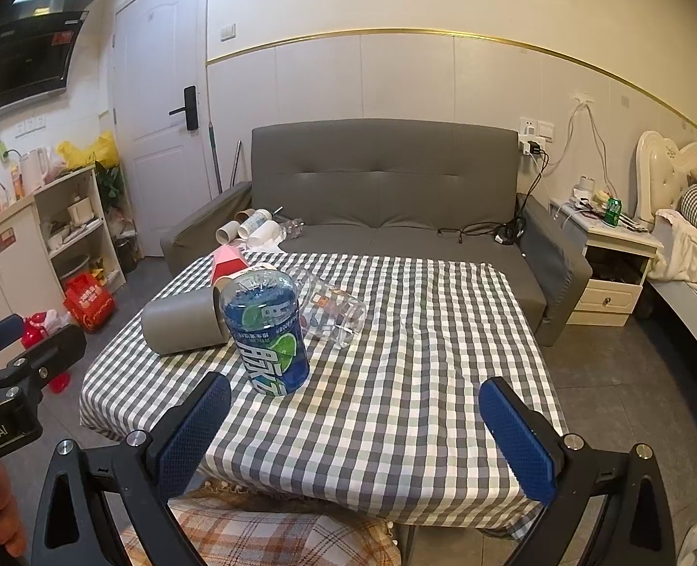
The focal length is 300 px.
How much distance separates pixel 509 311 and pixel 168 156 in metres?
1.843

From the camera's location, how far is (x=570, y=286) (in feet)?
2.194

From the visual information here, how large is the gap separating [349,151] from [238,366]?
1.052 meters

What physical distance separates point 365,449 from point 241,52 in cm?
160.9

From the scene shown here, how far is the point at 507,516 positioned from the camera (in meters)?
0.184

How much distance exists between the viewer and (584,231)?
85.6 centimetres

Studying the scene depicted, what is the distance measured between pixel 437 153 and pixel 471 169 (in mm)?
148

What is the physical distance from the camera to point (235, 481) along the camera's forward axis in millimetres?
220

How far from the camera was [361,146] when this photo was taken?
1.125 metres

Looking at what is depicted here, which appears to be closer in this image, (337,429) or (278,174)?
(337,429)

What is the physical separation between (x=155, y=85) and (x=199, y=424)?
1971 millimetres

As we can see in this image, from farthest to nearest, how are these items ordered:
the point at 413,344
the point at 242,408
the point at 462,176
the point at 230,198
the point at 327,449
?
the point at 230,198 → the point at 462,176 → the point at 413,344 → the point at 242,408 → the point at 327,449

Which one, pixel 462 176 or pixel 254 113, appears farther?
pixel 254 113

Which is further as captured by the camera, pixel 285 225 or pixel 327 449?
pixel 285 225

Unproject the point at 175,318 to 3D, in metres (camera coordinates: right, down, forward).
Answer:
(-0.200, 0.040, 0.301)

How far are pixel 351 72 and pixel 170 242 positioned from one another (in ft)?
3.297

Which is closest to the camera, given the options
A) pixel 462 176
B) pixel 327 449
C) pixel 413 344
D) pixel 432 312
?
pixel 327 449

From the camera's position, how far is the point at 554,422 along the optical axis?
0.215 m

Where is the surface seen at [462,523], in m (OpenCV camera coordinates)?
(0.106, 0.227, 0.197)

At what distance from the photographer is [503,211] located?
107.7 centimetres

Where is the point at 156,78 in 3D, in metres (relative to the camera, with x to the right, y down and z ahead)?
(-1.124, -1.200, 1.154)

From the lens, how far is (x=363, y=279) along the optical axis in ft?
1.507

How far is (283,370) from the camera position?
0.856 ft
